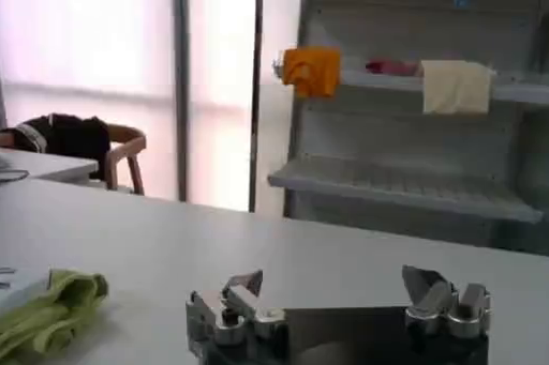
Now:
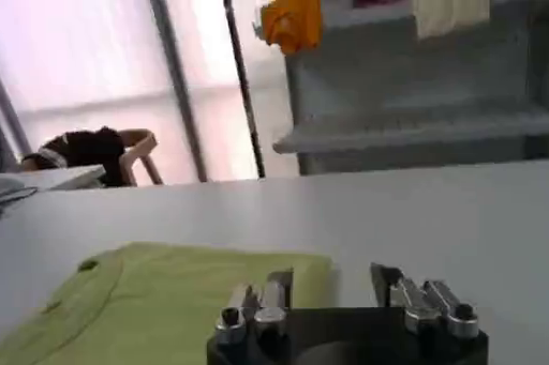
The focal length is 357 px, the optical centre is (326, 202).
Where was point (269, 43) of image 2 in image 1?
[286, 83]
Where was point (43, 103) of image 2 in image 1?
[34, 78]
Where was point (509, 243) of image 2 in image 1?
[496, 332]
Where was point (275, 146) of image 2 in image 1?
[270, 178]
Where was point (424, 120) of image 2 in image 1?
[412, 184]
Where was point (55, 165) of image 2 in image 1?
[33, 144]
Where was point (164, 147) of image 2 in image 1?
[151, 150]
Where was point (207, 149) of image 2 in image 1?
[194, 162]
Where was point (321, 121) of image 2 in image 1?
[315, 163]
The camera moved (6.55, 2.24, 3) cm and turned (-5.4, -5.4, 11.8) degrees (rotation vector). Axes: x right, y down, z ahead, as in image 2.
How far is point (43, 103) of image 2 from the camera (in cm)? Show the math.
In image 1: (34, 78)
Lens distortion: small
Without the rotation = (34, 78) rotated by (5.4, 5.4, -11.8) degrees = (58, 107)
Disparity in x = 58 − 43 = 15 px
Pixels from centre = 58 − 326 = -268 px
Depth = (focal length × move right − pixels from centre × move ahead) ÷ disparity = (357 × 6.55 − (-268) × 3) ÷ 15 = (2338.35 − (-804)) ÷ 15 = 3142.35 ÷ 15 = 209.5 cm
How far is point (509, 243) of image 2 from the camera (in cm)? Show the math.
In image 1: (496, 332)
Lens distortion: small
Without the rotation = (496, 332) rotated by (5.4, 5.4, -11.8) degrees = (555, 260)
Disparity in x = 555 − 509 = 46 px
Pixels from centre = 555 − 326 = 229 px
Depth = (focal length × move right − pixels from centre × move ahead) ÷ disparity = (357 × 6.55 − 229 × 3) ÷ 46 = (2338.35 − 687) ÷ 46 = 1651.35 ÷ 46 = 35.9 cm
